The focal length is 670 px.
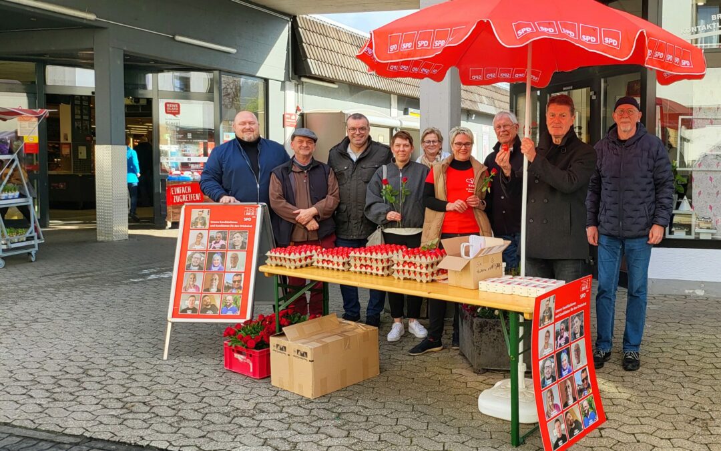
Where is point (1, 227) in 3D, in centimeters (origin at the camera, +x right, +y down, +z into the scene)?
(-496, 3, 929)

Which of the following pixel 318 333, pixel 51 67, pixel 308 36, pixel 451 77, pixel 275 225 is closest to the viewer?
pixel 318 333

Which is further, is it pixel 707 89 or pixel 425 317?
pixel 707 89

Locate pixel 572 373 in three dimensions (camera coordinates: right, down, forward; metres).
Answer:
(1.15, 0.80, 3.64)

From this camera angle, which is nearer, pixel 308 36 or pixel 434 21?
pixel 434 21

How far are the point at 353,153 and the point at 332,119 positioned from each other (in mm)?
9064

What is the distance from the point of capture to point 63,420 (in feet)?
13.1

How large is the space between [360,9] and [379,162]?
34.4ft

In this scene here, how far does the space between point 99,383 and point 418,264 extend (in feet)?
7.79

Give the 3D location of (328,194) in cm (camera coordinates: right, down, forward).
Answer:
(-27, -26, 560)

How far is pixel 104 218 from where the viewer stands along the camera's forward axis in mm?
11836

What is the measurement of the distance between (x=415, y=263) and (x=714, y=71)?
17.1 feet

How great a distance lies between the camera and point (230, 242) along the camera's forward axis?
17.3 feet

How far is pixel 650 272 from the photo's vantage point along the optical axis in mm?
7586

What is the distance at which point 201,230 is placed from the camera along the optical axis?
532 centimetres

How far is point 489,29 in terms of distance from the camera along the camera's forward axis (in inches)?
169

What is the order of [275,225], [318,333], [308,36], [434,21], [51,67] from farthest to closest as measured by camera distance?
[308,36], [51,67], [275,225], [318,333], [434,21]

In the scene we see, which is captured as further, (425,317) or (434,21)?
(425,317)

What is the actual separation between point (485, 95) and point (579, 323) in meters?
23.6

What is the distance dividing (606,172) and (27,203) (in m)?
7.97

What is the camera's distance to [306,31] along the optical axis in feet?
54.8

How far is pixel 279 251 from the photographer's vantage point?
190 inches

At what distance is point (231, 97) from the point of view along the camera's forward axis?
14859mm
